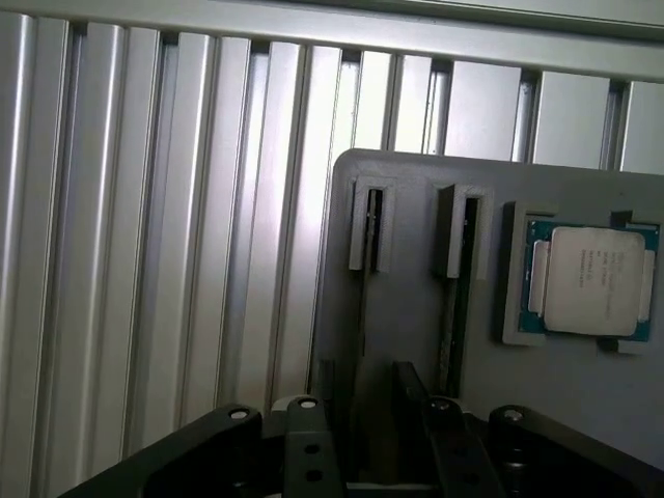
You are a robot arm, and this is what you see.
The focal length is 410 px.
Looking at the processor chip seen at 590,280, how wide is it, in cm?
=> It measures about 5.2 cm.
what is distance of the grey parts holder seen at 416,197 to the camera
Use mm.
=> Its depth is about 173 mm.
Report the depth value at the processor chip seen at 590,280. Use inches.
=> Around 6.3 in.
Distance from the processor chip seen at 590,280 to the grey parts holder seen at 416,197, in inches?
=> They're about 3.0 in apart.
